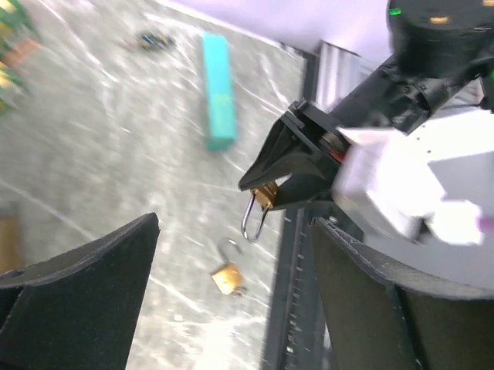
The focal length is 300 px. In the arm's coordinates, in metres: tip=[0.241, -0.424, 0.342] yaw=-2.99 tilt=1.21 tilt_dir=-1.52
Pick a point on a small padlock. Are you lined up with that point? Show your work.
Small padlock: pixel (228, 279)
Going straight down, the gripper lands at: (184, 263)
Error right in the image ≈ 0.065 m
Error up in the image ≈ -0.022 m
Image right, in the arm's axes = (cos(yaw), sin(yaw)) = (cos(-2.99), sin(-2.99)) = (-0.989, -0.151)
Image up, in the arm's axes = (-sin(yaw), cos(yaw)) = (0.151, -0.989)
Move = error right × image right + error up × image up = 0.065 × (-0.989, -0.151) + (-0.022) × (0.151, -0.989) = (-0.068, 0.012) m
Target = tip + move = (0.241, -0.424) + (-0.068, 0.012) = (0.173, -0.412) m
Distance to move = √((-0.068)² + 0.012²) = 0.069 m
Lined up (within 0.02 m)? 0.069 ≥ 0.02, so no
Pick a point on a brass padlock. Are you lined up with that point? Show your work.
Brass padlock: pixel (265, 194)
Going straight down, the gripper lands at: (184, 263)
Error right in the image ≈ 0.057 m
Error up in the image ≈ 0.054 m
Image right, in the arm's axes = (cos(yaw), sin(yaw)) = (cos(-2.99), sin(-2.99)) = (-0.989, -0.151)
Image up, in the arm's axes = (-sin(yaw), cos(yaw)) = (0.151, -0.989)
Move = error right × image right + error up × image up = 0.057 × (-0.989, -0.151) + 0.054 × (0.151, -0.989) = (-0.048, -0.062) m
Target = tip + move = (0.241, -0.424) + (-0.048, -0.062) = (0.193, -0.486) m
Distance to move = √((-0.048)² + (-0.062)²) = 0.078 m
Lined up (within 0.02 m)? 0.078 ≥ 0.02, so no
